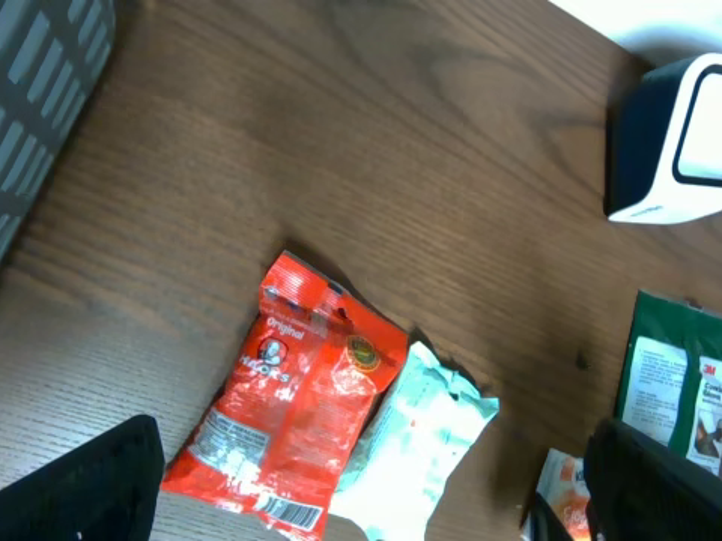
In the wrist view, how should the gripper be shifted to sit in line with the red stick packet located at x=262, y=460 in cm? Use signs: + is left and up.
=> [+6.5, -16.2]
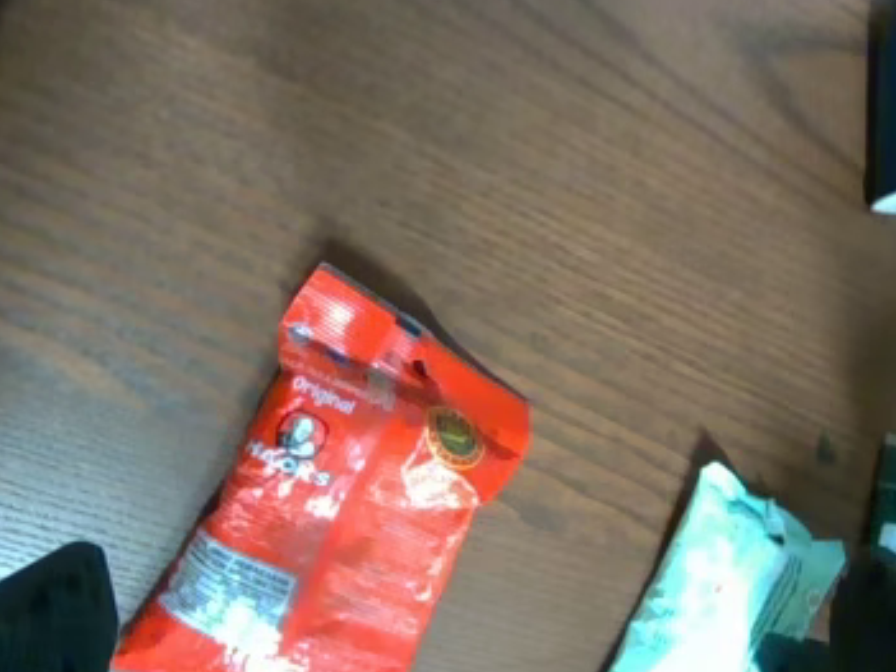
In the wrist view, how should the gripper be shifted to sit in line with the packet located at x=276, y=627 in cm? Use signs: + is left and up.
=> [+6.8, -16.4]
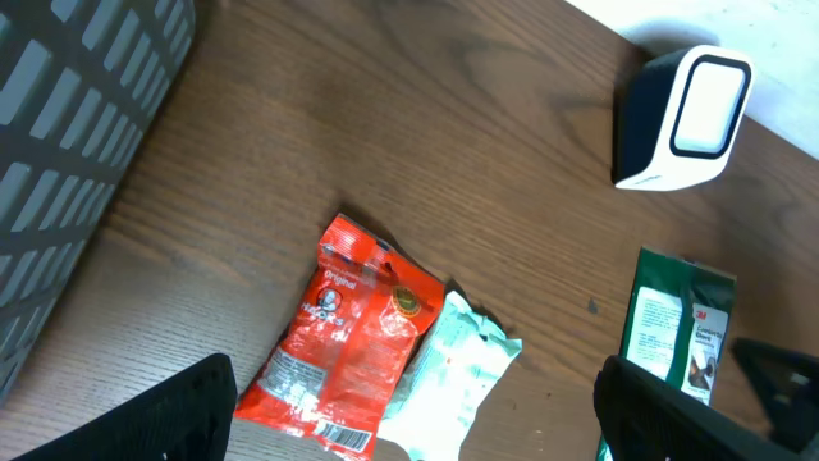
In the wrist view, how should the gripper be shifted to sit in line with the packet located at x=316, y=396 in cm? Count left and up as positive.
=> [+6.8, -16.4]
